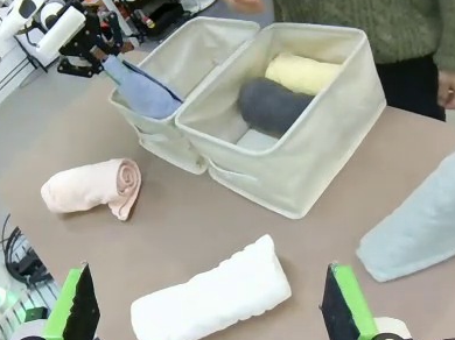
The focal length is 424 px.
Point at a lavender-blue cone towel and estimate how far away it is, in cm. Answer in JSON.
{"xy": [141, 90], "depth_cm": 68.6}
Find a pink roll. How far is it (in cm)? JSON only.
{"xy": [95, 188], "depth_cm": 78.3}
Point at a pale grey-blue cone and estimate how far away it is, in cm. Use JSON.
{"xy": [439, 204], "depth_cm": 40.4}
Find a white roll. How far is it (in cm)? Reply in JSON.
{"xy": [211, 294], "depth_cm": 51.2}
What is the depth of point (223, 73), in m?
0.711
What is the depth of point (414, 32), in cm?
62.9
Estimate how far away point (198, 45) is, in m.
0.928
